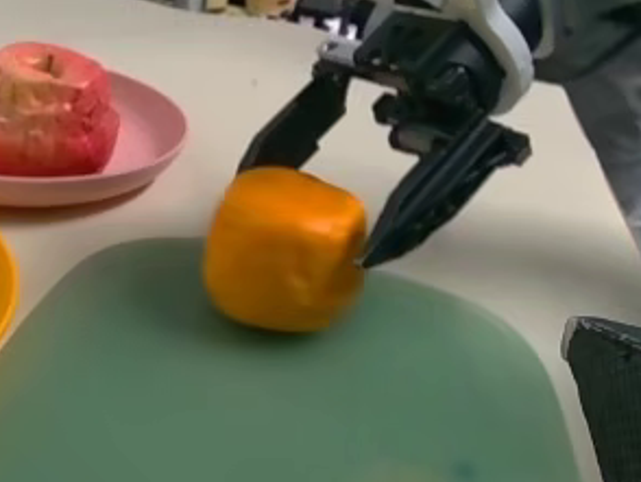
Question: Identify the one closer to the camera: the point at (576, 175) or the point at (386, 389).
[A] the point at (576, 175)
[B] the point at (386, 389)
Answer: [B] the point at (386, 389)

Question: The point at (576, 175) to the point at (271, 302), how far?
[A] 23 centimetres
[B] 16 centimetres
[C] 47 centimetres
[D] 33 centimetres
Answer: [D] 33 centimetres

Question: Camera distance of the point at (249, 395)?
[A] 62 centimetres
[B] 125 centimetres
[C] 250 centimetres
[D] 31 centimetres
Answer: [D] 31 centimetres

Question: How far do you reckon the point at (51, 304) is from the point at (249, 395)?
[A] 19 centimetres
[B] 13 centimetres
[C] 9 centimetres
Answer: [C] 9 centimetres

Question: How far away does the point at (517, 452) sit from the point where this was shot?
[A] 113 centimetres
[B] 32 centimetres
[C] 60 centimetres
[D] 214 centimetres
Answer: [B] 32 centimetres

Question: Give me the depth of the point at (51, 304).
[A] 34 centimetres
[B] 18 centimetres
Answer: [A] 34 centimetres

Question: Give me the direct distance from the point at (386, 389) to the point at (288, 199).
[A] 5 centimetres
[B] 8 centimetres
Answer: [B] 8 centimetres

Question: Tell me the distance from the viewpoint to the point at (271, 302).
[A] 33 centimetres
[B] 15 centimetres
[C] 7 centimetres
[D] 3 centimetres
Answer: [A] 33 centimetres

